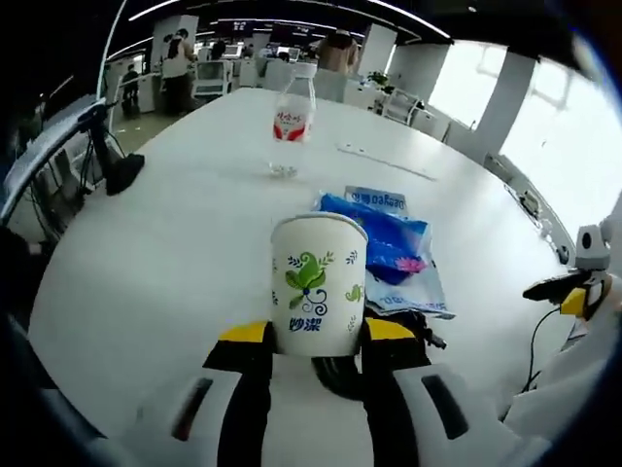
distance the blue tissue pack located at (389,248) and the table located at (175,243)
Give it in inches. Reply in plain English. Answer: Going straight from the blue tissue pack to the table covers 9.5 inches.
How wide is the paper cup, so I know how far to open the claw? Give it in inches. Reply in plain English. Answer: The width across the paper cup works out to 1.9 inches.
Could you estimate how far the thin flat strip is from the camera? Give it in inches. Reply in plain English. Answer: The thin flat strip appears at a camera distance of 18.2 inches.
